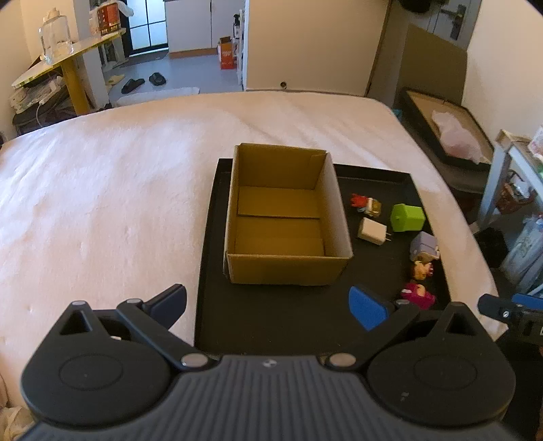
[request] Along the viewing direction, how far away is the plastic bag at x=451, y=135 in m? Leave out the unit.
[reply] 0.576
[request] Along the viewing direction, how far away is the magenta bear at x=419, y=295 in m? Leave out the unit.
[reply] 0.320
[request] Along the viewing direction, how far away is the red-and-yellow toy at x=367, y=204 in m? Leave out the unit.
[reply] 0.415
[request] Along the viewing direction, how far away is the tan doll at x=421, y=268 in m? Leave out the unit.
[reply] 0.346
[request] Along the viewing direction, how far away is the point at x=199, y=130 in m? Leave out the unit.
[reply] 0.556
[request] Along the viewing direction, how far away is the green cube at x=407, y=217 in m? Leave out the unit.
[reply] 0.378
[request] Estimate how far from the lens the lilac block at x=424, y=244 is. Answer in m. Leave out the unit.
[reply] 0.360
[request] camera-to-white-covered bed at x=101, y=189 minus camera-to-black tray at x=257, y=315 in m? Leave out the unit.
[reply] 0.112
